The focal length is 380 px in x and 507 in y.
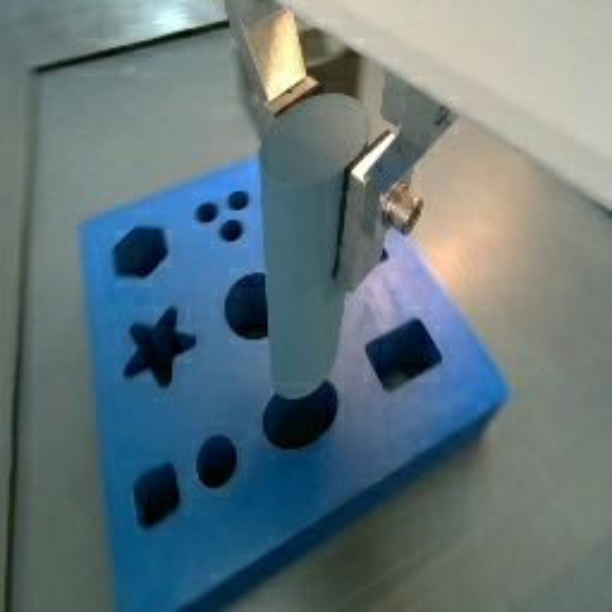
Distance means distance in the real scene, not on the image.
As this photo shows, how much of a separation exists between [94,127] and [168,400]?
33.6cm

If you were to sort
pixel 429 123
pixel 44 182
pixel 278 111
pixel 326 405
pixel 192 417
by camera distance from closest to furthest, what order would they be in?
1. pixel 429 123
2. pixel 278 111
3. pixel 192 417
4. pixel 326 405
5. pixel 44 182

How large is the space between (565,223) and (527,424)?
0.18m

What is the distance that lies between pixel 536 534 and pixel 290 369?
7.32 inches

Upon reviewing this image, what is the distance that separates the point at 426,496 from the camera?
0.24 meters

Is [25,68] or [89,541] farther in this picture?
[25,68]

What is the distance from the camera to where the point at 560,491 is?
0.797ft

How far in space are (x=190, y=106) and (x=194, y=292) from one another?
10.72 inches

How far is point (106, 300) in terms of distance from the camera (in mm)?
255

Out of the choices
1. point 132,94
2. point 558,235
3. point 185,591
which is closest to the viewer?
point 185,591

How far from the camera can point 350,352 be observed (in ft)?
0.77

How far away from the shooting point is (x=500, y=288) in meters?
0.32

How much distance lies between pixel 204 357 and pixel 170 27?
46.8 cm

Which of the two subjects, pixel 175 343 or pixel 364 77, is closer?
pixel 175 343

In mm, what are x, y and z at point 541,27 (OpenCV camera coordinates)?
(38, -33, 57)

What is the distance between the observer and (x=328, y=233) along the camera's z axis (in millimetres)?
119

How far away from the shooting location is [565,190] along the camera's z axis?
379mm

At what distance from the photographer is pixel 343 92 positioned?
16.52 inches

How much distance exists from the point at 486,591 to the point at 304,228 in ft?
0.68

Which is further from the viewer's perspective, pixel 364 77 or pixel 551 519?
pixel 364 77

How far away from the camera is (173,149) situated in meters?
0.41

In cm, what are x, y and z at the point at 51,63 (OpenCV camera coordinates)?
(-33.6, -25.0, 50.3)

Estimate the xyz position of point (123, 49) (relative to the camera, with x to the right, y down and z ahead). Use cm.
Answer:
(-24.7, -27.4, 52.1)
